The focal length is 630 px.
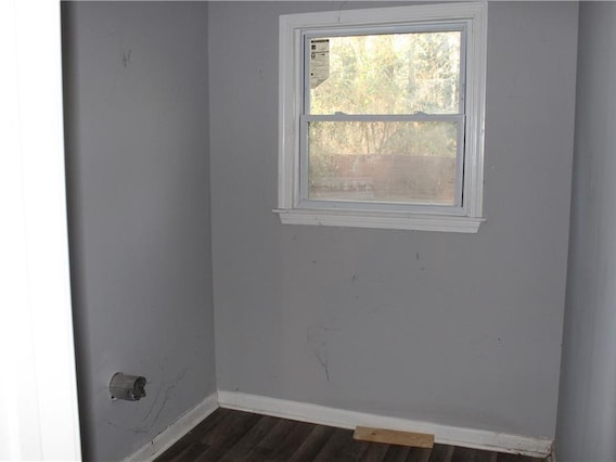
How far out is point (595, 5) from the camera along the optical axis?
2.11 m

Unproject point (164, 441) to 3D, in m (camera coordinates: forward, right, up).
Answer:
(3.04, -0.69, -1.02)

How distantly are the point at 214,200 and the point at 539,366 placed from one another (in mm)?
1844

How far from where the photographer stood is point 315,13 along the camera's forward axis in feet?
10.2

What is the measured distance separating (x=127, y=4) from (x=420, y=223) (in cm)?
165

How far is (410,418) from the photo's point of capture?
10.5ft

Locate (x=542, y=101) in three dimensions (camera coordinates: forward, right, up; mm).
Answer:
(2834, 1057, 583)

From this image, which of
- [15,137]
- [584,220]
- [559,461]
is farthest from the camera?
[559,461]

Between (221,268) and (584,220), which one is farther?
(221,268)

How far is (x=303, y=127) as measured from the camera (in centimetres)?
325

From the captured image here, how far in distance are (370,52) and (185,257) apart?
1384 millimetres

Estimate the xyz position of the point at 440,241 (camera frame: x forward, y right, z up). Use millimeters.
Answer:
(3054, 645, -50)

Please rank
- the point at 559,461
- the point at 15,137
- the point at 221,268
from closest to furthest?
the point at 15,137 < the point at 559,461 < the point at 221,268

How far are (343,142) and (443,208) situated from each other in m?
0.61

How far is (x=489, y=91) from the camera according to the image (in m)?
2.91

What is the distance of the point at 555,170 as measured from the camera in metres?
2.85

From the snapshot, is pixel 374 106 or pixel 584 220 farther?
pixel 374 106

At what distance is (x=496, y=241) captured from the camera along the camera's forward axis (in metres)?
2.98

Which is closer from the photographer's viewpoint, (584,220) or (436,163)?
(584,220)

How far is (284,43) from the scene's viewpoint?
126 inches

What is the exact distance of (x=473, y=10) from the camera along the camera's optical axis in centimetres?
288

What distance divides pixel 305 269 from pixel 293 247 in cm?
13

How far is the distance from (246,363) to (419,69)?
180 centimetres
